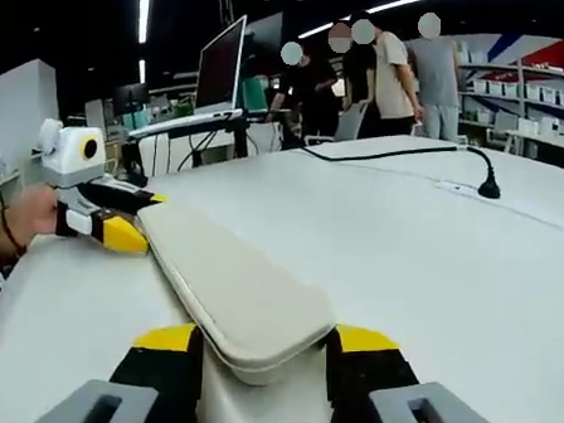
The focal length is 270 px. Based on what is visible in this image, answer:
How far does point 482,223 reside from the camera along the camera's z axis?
0.752ft

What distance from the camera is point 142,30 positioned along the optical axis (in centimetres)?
296.1

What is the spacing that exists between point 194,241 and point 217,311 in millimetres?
86

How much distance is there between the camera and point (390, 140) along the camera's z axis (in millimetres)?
827

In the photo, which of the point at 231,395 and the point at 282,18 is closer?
the point at 231,395

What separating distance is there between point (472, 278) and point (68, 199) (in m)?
0.38

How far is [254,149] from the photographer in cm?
200.9

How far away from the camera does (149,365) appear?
0.221ft

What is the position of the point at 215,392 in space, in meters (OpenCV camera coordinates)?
(-0.029, 0.084, 0.099)

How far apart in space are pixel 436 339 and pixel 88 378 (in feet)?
0.63

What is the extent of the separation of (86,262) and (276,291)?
21.3 centimetres

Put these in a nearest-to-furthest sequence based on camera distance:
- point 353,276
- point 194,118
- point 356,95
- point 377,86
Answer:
point 353,276 < point 194,118 < point 377,86 < point 356,95

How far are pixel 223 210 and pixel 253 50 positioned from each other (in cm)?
177.9

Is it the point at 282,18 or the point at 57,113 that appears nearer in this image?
the point at 282,18

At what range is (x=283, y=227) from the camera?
0.27 metres

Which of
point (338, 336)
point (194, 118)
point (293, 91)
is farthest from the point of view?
point (293, 91)

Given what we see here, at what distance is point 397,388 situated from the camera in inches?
2.32

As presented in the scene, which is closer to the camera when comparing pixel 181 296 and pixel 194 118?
pixel 181 296

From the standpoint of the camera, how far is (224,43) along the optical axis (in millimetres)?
603

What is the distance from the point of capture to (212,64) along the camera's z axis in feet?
2.23

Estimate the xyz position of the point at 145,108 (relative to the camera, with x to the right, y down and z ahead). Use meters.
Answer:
(-2.085, -1.584, 3.466)

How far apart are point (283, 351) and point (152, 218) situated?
0.20 m

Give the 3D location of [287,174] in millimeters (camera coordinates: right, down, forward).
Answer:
(10, -67, 473)
